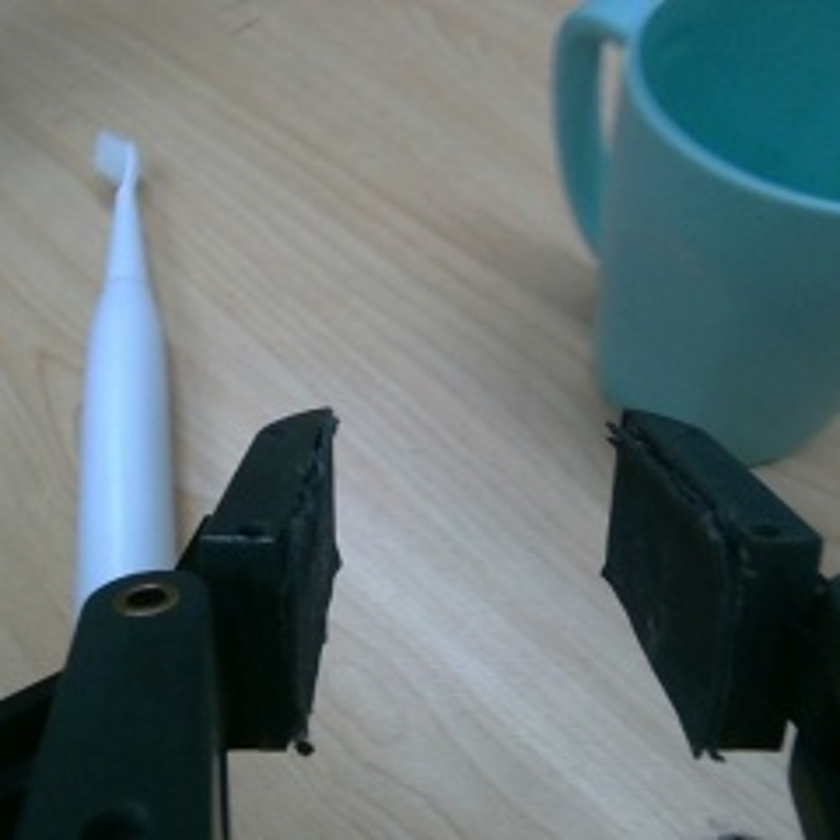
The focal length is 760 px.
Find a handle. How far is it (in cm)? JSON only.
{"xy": [579, 43], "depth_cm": 18.5}
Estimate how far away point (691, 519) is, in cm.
7.7
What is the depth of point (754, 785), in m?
0.17
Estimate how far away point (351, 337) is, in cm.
25.1
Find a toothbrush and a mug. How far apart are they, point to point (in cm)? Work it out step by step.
Toothbrush: at (127, 505), depth ≈ 19.8 cm
Mug: at (827, 159), depth ≈ 19.7 cm
Difference in the image plane ≈ 20.3 cm
Depth difference = 19.8 - 19.7 = 0.1 cm
Straight-line distance = √(difference in the image plane² + depth difference²) = √(20.3² + 0.1²) = 20.3 cm
